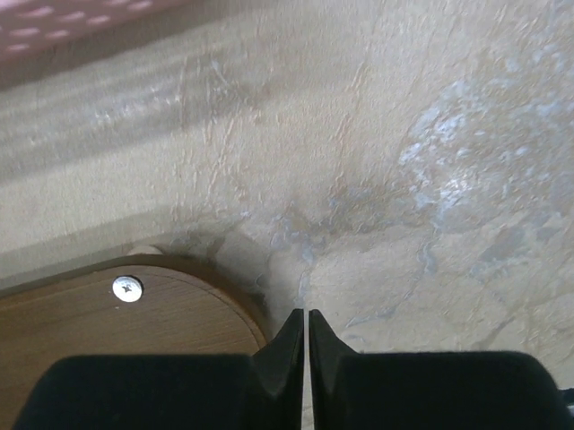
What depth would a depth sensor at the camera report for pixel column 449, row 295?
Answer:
18.3 centimetres
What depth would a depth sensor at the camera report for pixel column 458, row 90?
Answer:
15.0 centimetres
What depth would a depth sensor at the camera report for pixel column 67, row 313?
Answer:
16.5 centimetres
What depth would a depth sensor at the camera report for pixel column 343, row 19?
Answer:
14.4 centimetres
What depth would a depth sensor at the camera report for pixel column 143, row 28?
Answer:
15.0 centimetres
